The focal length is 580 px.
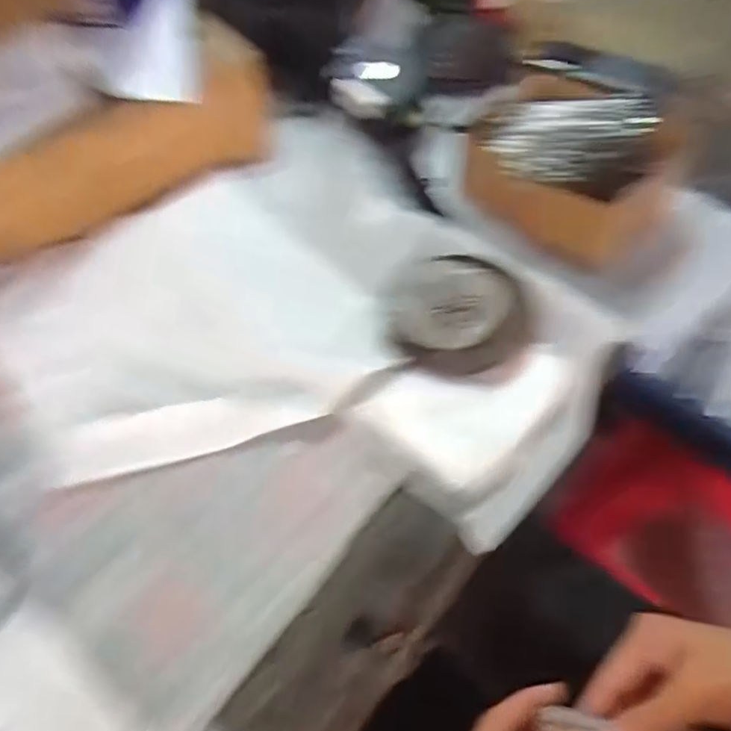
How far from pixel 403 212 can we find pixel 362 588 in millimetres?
313

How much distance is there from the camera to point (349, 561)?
36.1 centimetres

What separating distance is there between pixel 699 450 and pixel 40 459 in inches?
22.00

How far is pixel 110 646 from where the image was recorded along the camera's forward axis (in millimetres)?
347

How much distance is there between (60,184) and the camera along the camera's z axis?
1.723 feet

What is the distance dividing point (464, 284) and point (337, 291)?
0.350 ft

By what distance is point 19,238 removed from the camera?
55.9 centimetres

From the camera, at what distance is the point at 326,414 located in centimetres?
41.8

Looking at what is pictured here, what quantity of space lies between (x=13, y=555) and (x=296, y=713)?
0.212 meters

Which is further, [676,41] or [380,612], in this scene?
[676,41]

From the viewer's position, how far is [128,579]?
36.9 centimetres

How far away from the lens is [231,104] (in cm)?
55.8

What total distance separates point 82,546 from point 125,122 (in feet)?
1.122

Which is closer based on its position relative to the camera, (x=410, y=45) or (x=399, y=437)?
(x=399, y=437)

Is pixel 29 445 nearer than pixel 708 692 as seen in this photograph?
No

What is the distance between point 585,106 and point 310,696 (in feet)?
1.595

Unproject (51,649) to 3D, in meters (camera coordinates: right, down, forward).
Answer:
(-0.188, 0.170, 0.346)

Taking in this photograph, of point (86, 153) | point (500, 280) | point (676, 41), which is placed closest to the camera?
point (500, 280)

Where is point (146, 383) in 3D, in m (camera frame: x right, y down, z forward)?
(-0.164, 0.013, 0.432)

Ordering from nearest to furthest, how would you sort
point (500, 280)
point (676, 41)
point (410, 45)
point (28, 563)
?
point (28, 563) → point (500, 280) → point (410, 45) → point (676, 41)

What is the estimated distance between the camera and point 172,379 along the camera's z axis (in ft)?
1.428

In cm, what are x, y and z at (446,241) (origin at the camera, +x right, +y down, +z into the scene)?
(6.9, -10.6, 49.1)

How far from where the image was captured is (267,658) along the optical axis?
13.29 inches
